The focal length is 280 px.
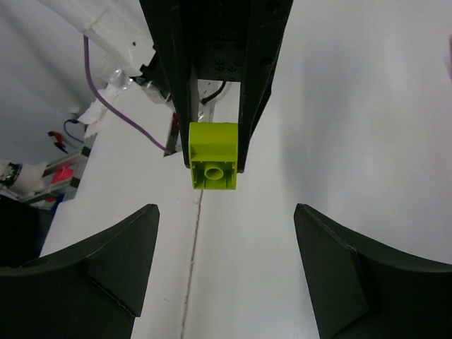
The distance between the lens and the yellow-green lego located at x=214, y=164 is 189 millimetres.
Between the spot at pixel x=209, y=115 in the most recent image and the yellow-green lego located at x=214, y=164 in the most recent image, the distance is 415 millimetres.
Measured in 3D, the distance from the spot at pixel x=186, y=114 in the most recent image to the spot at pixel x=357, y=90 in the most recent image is 310 millimetres.
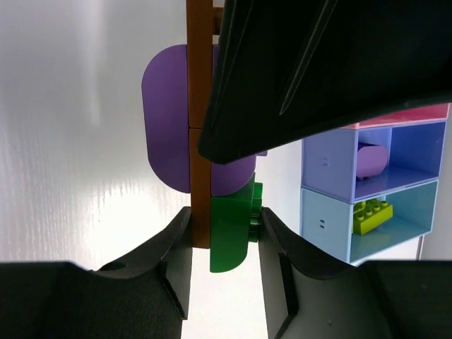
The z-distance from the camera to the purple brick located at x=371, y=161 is 339 millimetres.
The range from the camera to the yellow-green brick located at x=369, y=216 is 365 millimetres.
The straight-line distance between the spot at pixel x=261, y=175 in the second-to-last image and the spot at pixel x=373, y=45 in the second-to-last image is 259 millimetres.
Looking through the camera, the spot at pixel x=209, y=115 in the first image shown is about 587 millimetres away.
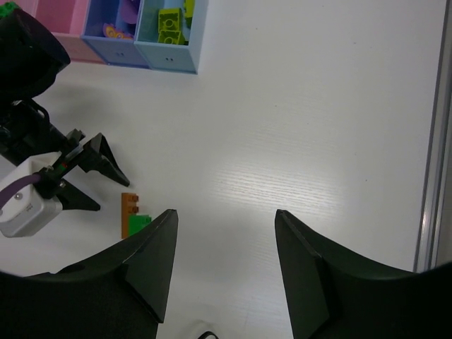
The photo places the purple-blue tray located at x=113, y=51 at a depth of 393 millimetres.
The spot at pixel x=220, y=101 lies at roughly 423 millimetres from the camera.
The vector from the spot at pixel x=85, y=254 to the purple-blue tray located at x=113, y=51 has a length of 299 millimetres.
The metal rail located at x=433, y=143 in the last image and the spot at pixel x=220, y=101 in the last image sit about 319 millimetres from each other.
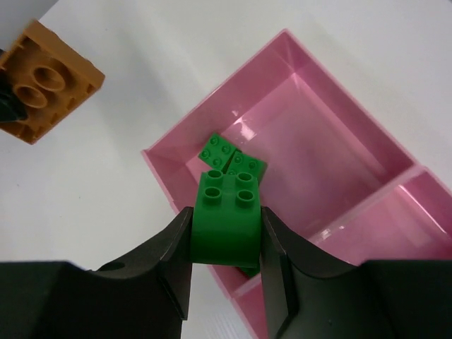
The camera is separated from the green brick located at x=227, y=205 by 135 millimetres.
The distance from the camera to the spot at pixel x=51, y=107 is 132 millimetres.
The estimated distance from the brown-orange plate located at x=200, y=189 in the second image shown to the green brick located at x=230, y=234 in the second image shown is 27 millimetres.
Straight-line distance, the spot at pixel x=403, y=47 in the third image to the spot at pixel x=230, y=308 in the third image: 465 millimetres.
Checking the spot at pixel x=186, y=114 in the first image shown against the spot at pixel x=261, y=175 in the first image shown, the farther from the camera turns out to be the spot at pixel x=261, y=175 in the first image shown.
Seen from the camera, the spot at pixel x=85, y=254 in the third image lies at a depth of 409 millimetres.
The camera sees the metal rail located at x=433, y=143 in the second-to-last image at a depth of 402 millimetres.
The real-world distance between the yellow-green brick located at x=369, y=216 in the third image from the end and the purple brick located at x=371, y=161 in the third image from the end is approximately 76 millimetres.
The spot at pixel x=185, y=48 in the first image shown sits 171 millimetres from the camera.
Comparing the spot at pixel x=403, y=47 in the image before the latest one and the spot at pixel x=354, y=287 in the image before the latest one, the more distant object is the spot at pixel x=403, y=47 in the image before the latest one.
